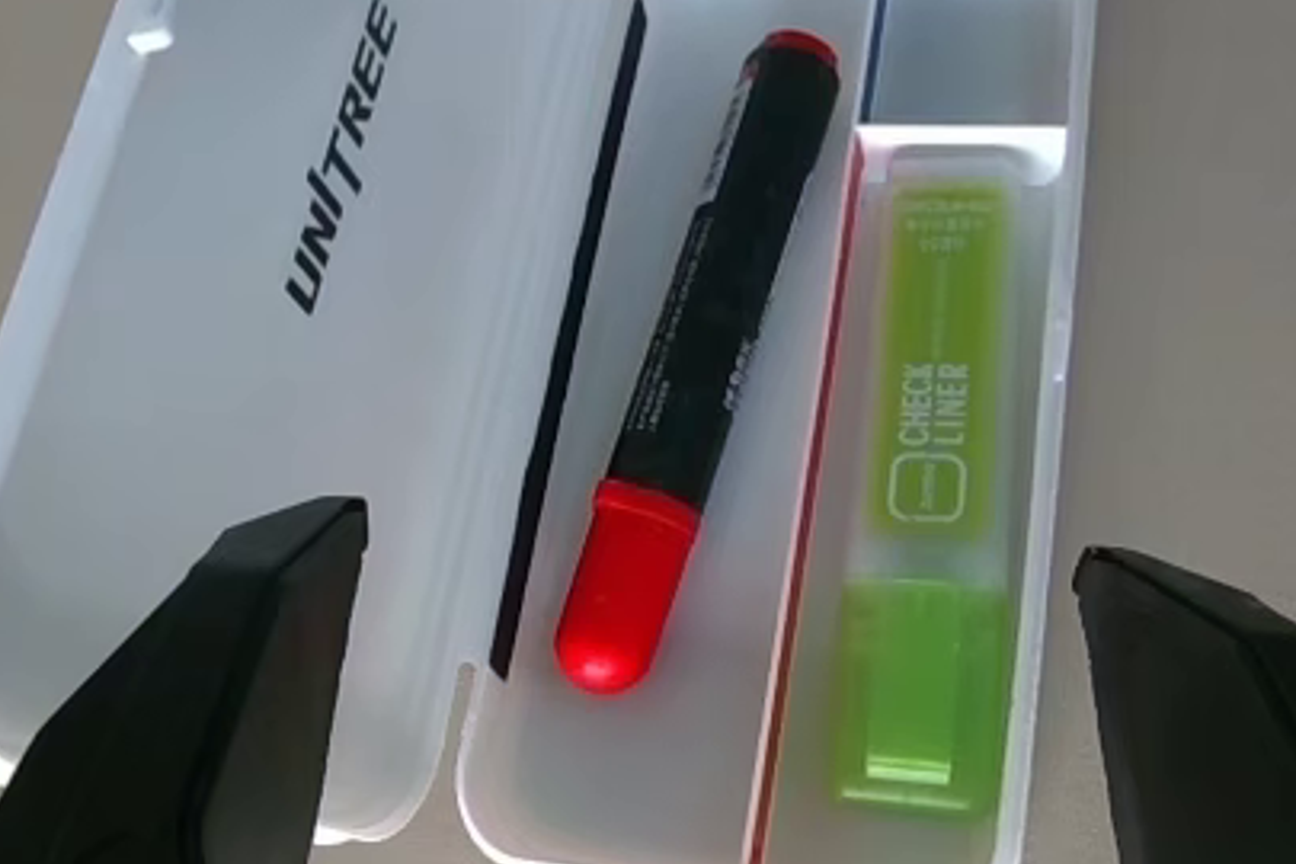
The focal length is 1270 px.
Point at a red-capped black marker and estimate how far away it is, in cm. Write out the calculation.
Location: (696, 372)
Edges: (650, 347), (745, 377)
Apparent size = √((745 - 650)² + (377 - 347)²) = 100 px
True size ≈ 1.7 cm
Distance = focal length × true size / apparent size = 1270 × 1.7 / 100 = 21.6 cm
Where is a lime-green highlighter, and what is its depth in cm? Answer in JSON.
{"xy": [926, 500], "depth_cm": 19.9}
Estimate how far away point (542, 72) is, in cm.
23.6
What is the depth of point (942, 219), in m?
0.218
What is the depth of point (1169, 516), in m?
0.203
